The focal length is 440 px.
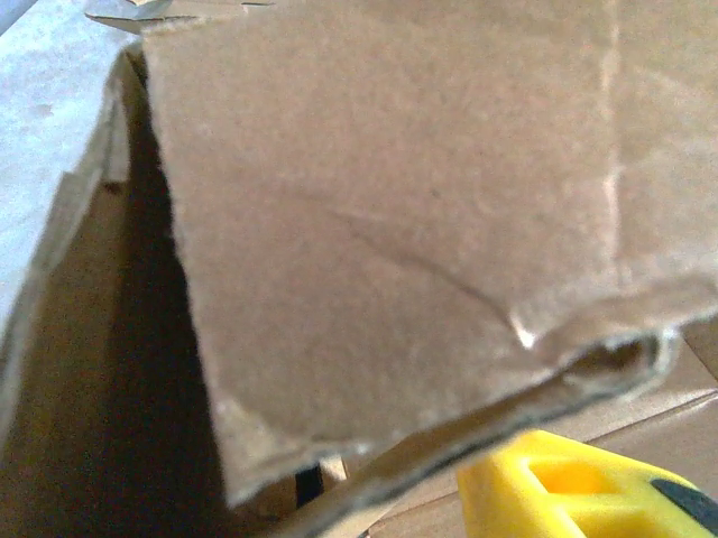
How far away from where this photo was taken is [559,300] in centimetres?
3.7

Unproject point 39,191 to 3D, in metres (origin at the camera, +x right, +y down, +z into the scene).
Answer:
(-0.175, -0.046, 0.245)

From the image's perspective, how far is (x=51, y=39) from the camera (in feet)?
1.050

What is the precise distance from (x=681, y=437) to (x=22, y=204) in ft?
1.076

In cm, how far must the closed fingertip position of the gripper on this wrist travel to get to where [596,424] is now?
11.7

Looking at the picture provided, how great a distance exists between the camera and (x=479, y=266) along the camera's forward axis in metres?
0.037

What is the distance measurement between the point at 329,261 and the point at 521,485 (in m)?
0.048

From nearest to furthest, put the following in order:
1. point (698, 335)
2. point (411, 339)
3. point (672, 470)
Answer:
point (411, 339), point (672, 470), point (698, 335)

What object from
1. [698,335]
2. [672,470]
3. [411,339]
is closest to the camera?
[411,339]

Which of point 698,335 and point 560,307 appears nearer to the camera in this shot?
point 560,307

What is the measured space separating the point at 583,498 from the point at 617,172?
45mm

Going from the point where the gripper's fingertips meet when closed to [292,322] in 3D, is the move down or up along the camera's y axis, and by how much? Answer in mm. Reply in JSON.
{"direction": "up", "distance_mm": 30}

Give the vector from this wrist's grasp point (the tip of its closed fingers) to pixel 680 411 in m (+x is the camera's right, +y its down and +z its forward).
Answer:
(0.123, 0.018, 0.070)

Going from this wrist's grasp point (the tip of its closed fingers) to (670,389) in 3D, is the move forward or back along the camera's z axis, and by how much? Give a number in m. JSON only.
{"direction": "forward", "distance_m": 0.074}

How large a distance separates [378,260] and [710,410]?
190 millimetres

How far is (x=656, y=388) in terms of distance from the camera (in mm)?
169

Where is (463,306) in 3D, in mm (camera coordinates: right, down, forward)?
(9, 3, 37)

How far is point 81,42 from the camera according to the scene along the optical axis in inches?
12.42

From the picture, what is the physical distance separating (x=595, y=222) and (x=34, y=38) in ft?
1.370

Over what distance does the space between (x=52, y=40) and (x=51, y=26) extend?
0.020m

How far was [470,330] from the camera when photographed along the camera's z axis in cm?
3.6

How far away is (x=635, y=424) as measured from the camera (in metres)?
0.163

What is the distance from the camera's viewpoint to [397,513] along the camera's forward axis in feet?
0.514

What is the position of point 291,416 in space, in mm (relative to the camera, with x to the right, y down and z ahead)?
(-5, 11, 35)

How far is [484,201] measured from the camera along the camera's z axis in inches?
1.53

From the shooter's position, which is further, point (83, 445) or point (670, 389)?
point (670, 389)

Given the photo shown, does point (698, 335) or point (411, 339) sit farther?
point (698, 335)
